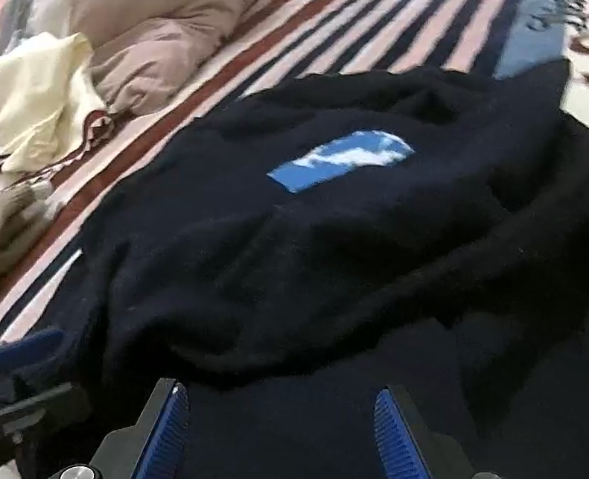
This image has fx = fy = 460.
1. Which is at a greater distance from the camera, the spot at pixel (256, 122) or the spot at pixel (582, 318)?
The spot at pixel (256, 122).
2. Is the camera more than 6 in away from the spot at pixel (499, 214)? Answer yes or no.
Yes.
3. Give me the range from the camera to the spot at pixel (215, 404).
About 7.5 in.
4. Which of the spot at pixel (231, 139) and the spot at pixel (435, 121) is the camera farther from?
The spot at pixel (231, 139).
5. Estimate how far from the lens the spot at pixel (482, 62) is.
About 16.8 in.
